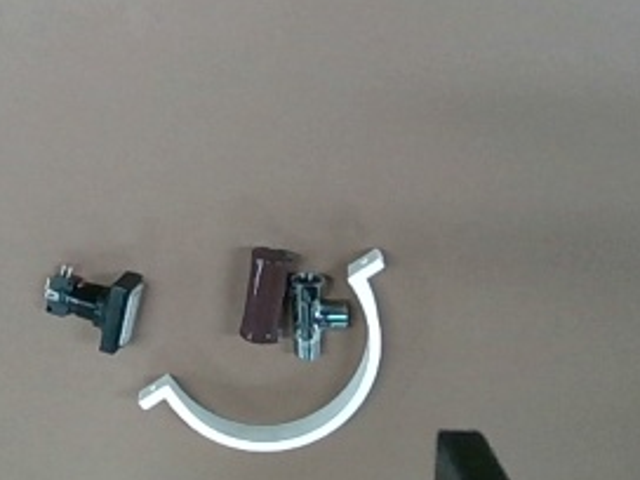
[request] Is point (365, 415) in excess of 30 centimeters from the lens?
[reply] yep
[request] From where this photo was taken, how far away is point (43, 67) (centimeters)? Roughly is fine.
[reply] about 59 centimeters
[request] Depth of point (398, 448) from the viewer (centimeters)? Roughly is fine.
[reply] about 69 centimeters
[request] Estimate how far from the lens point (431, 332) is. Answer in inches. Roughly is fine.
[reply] about 26 inches
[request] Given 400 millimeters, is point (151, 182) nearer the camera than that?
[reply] nope
